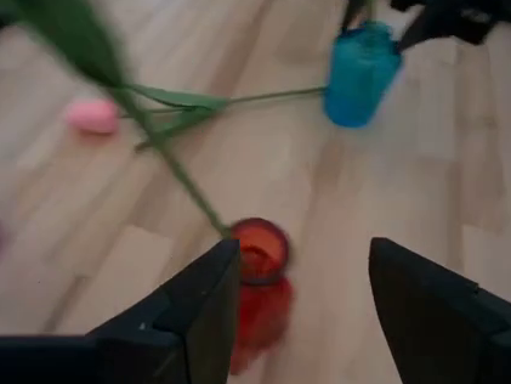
Tell me how much farther the gripper must advance to line up with the blue vase. No need to be exact. -> Approx. 11 inches.
Align with the blue vase: left or right? -> Hmm, right.
